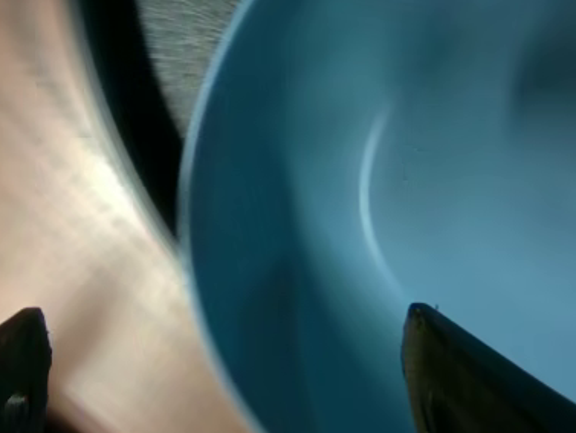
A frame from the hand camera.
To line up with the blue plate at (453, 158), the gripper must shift right.
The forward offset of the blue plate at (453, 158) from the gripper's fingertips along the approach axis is 5.9 centimetres.
